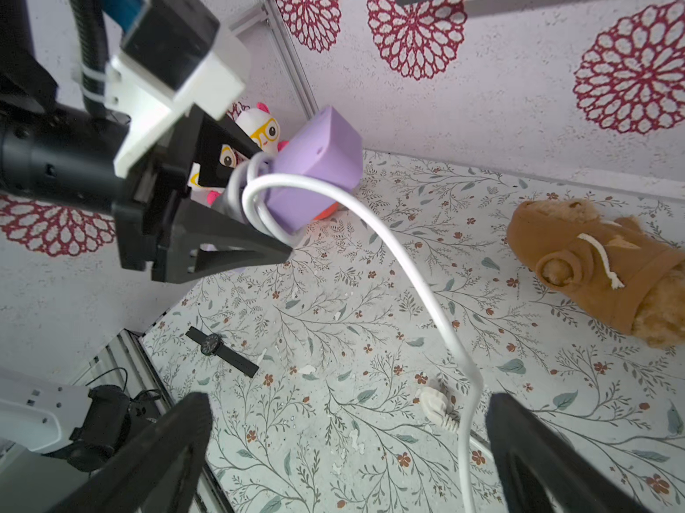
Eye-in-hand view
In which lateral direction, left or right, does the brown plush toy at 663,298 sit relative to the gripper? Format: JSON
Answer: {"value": "right"}
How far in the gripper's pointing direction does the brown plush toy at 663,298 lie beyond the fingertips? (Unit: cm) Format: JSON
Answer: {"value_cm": 19.7}
